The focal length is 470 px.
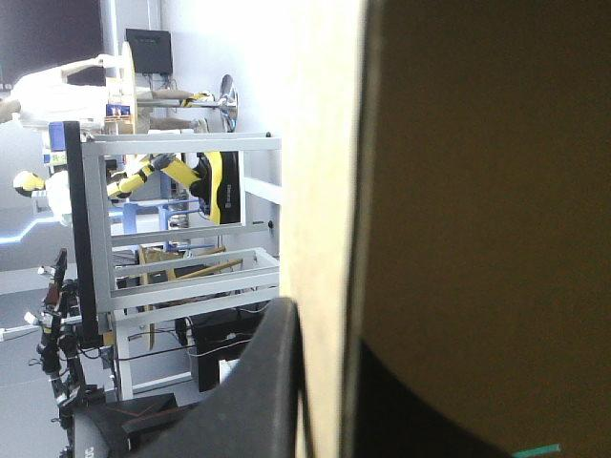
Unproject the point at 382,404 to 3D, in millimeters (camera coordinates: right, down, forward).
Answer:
(12, 29, 70)

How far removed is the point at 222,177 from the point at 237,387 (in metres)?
2.223

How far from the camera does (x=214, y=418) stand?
0.222 feet

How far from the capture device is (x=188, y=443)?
0.200 ft

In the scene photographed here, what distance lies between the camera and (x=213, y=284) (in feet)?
4.520

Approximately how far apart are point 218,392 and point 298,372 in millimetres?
20

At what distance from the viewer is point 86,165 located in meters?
1.154

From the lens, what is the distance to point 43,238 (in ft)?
12.461

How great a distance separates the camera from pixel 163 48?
12.262 ft

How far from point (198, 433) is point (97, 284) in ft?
4.090

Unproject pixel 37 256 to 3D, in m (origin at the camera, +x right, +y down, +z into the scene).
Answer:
(-2.105, 0.405, 3.803)

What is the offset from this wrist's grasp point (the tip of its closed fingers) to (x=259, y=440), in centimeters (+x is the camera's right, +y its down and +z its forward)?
(-0.7, -0.1, -5.9)

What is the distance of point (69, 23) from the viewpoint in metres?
3.347

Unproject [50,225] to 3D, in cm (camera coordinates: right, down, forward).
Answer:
(-200.6, 16.1, 380.2)

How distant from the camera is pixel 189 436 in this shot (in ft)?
0.207

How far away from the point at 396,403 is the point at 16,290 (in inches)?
171.16

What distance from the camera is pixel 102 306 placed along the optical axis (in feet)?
3.959

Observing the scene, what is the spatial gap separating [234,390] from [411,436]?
2.9 centimetres

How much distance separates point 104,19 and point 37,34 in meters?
0.456
